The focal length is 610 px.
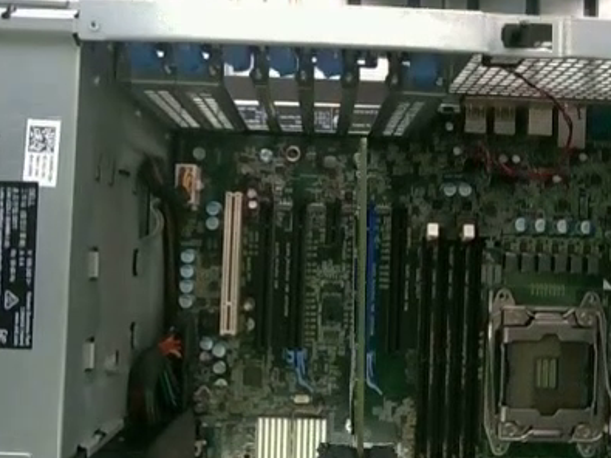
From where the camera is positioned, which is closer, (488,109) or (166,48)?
(166,48)

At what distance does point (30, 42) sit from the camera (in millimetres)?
240

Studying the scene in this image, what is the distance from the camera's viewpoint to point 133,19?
23.6 cm

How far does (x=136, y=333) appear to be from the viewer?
33.0cm

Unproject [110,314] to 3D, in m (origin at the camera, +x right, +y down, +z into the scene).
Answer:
(-0.091, 0.040, 0.289)

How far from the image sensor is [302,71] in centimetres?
27.5

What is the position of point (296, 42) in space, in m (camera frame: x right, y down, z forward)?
(-0.003, -0.072, 0.236)

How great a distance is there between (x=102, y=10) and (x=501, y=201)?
0.258 m

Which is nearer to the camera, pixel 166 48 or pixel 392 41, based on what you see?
pixel 392 41

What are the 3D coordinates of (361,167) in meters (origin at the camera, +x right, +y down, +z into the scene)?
(0.035, -0.038, 0.378)

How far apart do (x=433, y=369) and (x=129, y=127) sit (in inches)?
8.95

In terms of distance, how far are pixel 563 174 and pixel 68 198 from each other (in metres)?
0.294

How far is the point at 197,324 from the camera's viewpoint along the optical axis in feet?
1.238

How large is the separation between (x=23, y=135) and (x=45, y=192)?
24mm

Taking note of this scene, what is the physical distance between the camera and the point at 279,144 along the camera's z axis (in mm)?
387

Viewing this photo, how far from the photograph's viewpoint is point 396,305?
37.2cm

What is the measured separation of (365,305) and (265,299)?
62 millimetres

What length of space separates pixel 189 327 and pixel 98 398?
3.81 inches

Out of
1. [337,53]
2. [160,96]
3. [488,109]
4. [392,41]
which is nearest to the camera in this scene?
[392,41]

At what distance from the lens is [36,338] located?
0.775 feet

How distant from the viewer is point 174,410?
341 mm

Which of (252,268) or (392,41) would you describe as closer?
(392,41)

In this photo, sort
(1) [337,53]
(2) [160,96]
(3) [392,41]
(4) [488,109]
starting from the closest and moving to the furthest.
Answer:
(3) [392,41], (1) [337,53], (2) [160,96], (4) [488,109]
